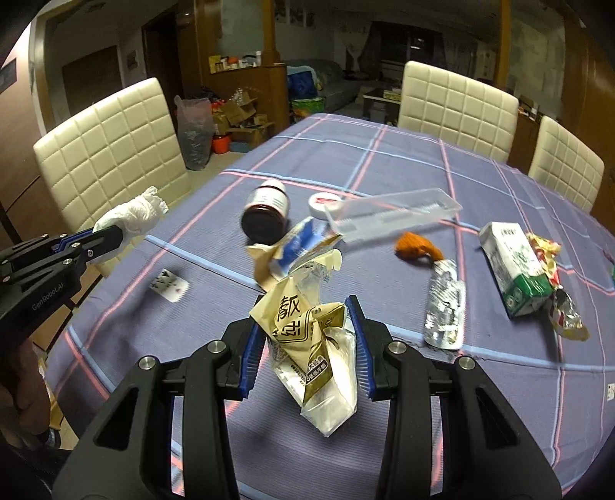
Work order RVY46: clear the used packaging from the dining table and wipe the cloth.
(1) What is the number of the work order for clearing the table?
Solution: RVY46
(2) When you look at this picture and think about how far things are from the camera, which would you say is nearer, the spot at 130,197 or the orange scrap at 415,246? Return JSON.
Solution: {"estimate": "orange scrap at 415,246"}
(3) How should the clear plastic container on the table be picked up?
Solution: Grip it gently by its rim or sides, since thin plastic can bend or crack if squeezed hard.
(4) Give me the range from the camera to the point at 292,246. Use centimetres. Return JSON.
Solution: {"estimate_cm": 20.3}
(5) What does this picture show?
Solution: A gripper holds a crumpled wrapper over a table with a striped cloth, where a bottle, a clear tray and other packaging lie, with pale padded chairs around it.
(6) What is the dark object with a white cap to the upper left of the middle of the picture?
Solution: It is a small dark brown bottle with a pale label.
